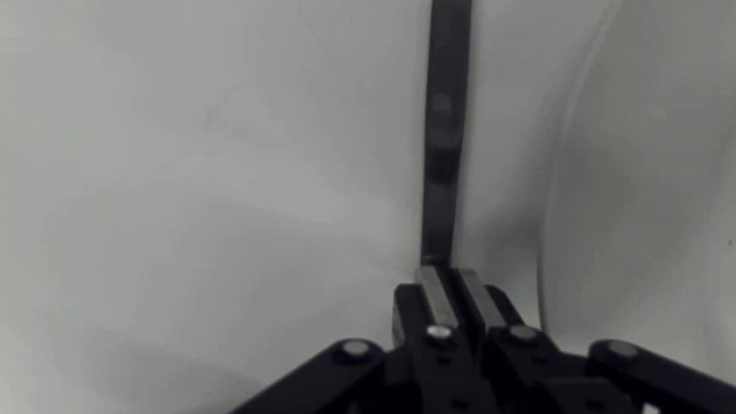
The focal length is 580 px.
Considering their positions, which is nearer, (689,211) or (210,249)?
(689,211)

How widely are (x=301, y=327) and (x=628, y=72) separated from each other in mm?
114

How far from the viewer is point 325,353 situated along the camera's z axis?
0.117 meters

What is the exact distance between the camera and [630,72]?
0.484ft

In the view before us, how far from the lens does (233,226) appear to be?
0.180 meters

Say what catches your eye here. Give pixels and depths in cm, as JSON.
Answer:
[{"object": "slim dark utensil", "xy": [446, 102], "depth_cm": 16.9}, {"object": "plate", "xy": [603, 211], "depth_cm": 15.4}]

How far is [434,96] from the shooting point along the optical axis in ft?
0.557

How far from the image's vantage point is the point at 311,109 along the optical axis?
17.5cm

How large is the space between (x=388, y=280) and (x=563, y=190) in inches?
2.23

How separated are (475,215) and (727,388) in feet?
0.254

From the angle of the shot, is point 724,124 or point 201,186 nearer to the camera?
point 724,124

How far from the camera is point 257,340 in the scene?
0.182 meters

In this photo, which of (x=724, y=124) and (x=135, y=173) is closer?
(x=724, y=124)

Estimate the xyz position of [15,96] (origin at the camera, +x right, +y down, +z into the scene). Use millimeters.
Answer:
(-116, -36, 185)

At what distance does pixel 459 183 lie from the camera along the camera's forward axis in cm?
17.2

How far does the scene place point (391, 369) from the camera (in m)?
0.121

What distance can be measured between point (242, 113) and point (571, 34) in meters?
0.097

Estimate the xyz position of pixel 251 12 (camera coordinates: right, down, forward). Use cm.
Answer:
(-3.5, -5.8, 17.5)
